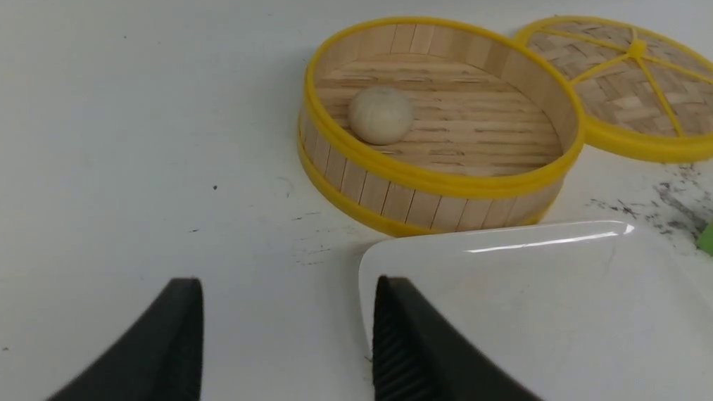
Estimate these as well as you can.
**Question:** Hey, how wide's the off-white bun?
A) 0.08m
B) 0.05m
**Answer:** B)

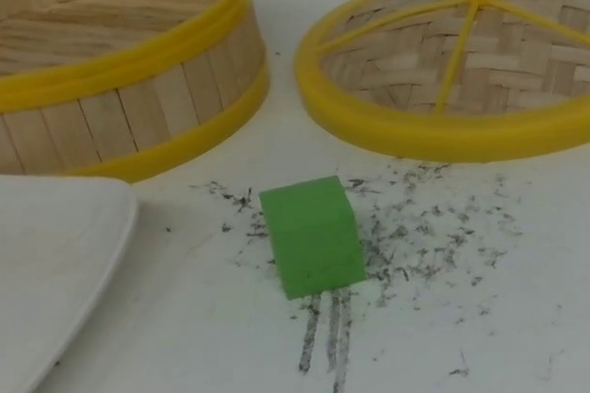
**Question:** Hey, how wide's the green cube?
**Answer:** 0.03m

